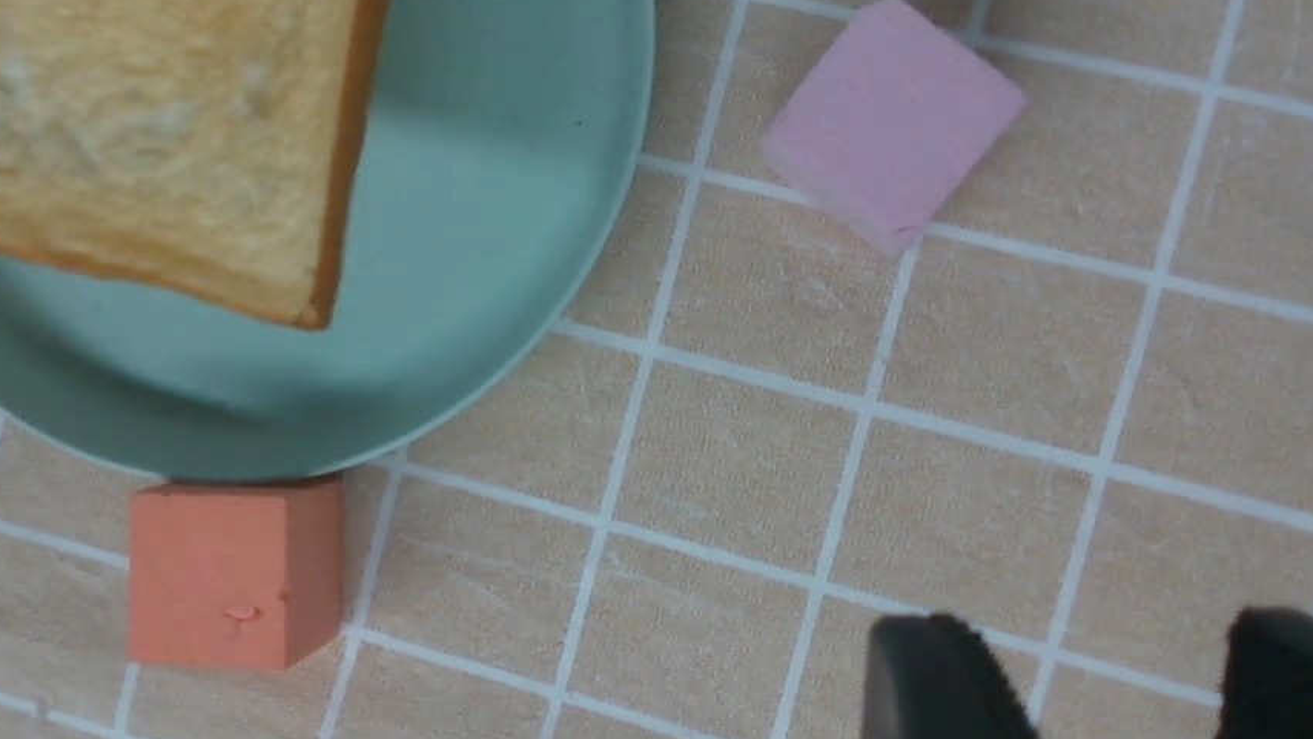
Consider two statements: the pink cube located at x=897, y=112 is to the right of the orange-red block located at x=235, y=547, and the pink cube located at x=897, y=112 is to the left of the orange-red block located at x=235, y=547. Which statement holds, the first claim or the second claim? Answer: the first claim
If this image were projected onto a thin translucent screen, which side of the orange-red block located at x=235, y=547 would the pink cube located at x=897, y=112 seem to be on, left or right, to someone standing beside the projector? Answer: right
